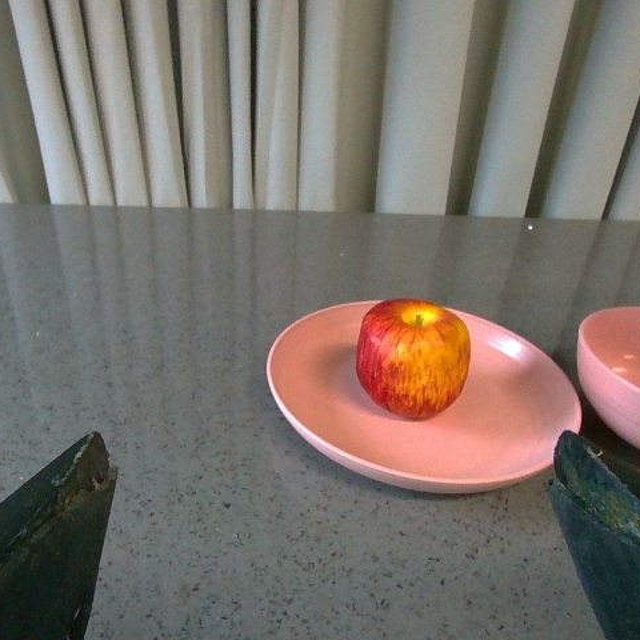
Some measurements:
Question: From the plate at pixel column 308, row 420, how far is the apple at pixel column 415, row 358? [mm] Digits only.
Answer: 74

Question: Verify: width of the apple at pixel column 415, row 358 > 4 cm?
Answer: Yes.

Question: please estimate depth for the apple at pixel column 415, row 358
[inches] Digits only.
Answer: 12.0

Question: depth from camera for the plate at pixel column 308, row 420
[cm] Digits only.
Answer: 32.4

